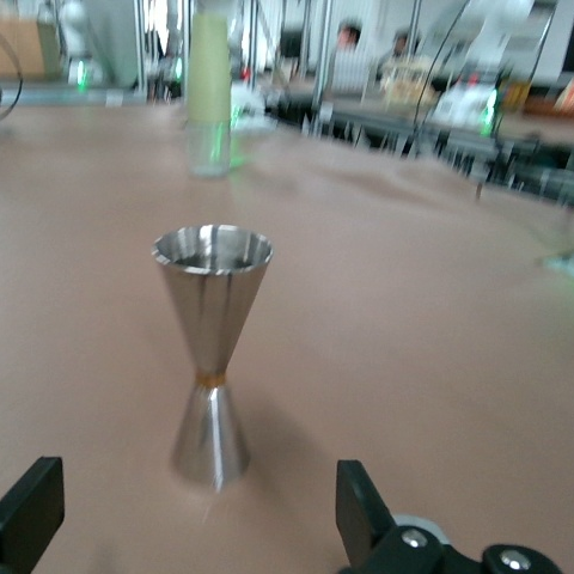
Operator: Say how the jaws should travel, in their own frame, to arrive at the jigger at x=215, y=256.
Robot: right by 0.3 centimetres / up by 7.4 centimetres / forward by 5.9 centimetres
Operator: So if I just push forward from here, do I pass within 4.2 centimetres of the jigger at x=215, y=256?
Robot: no
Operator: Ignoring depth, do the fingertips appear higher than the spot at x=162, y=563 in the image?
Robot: yes
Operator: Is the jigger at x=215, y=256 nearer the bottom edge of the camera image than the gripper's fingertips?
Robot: no
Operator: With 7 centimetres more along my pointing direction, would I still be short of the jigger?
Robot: no
